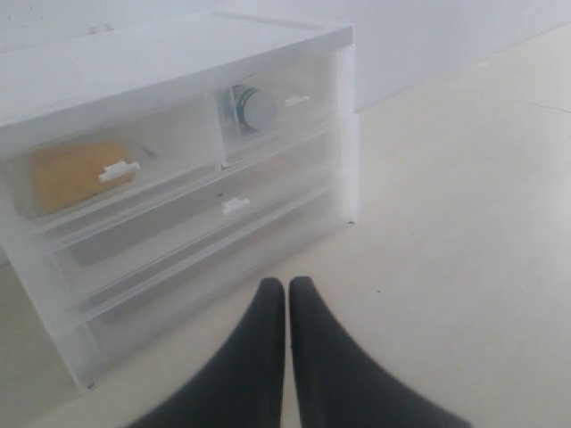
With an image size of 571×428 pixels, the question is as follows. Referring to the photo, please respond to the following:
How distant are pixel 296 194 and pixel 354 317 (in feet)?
0.454

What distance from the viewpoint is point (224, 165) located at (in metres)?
0.397

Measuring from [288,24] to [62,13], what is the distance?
0.247m

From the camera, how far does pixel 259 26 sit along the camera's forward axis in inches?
19.05

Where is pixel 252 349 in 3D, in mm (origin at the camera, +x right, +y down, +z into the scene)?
(-6, 28, 80)

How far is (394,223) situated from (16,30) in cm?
46.5

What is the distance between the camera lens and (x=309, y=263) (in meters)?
0.480

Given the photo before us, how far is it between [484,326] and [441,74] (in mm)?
673

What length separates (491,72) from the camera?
95.3 centimetres

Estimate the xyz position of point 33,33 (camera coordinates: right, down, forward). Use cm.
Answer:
(-26.6, -17.1, 47.3)

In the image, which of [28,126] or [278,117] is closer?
[28,126]

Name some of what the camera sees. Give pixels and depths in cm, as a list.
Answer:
- bottle (252, 109): 39.0 cm
- yellow sponge (71, 174): 31.9 cm

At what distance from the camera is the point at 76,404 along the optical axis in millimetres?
360

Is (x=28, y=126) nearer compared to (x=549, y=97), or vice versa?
(x=28, y=126)

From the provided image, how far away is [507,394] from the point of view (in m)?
0.335

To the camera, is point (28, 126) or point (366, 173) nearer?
point (28, 126)

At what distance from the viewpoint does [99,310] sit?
36.2cm

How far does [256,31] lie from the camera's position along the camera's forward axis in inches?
17.96
